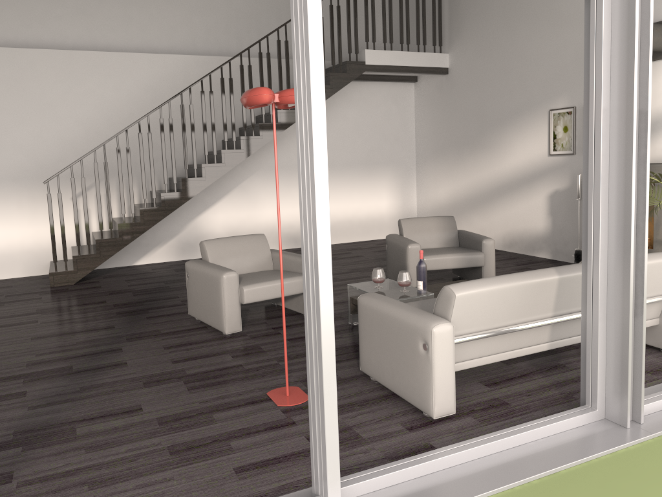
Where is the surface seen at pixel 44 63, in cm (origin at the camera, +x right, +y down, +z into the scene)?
(-379, -215, 759)

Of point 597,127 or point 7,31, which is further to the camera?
point 7,31

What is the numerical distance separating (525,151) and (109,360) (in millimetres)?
5886

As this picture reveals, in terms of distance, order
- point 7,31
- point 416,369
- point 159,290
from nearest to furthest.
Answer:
1. point 416,369
2. point 159,290
3. point 7,31

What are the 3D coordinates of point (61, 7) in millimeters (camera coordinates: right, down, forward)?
(-4004, -3243, 8498)

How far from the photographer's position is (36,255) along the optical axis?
774 centimetres

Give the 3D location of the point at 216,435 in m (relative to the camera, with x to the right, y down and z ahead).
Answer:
(-0.59, 1.08, 2.96)

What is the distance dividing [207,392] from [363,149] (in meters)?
6.72

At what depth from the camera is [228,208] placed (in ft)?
28.9

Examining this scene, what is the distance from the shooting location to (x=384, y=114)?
9.82 m

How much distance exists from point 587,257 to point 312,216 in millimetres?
1581

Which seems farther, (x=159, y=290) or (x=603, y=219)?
(x=159, y=290)

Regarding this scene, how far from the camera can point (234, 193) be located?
8.83 metres

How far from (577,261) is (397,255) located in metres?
2.15

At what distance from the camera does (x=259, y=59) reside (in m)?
7.81

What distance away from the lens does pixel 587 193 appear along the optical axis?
2.92m

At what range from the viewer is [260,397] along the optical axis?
3420mm

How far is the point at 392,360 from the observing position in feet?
10.8

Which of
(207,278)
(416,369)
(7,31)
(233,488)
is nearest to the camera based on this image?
(233,488)

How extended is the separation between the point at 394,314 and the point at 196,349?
184 centimetres

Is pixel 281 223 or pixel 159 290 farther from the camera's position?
pixel 281 223

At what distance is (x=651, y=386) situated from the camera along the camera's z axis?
337cm

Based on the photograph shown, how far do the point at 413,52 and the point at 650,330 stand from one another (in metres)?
5.98
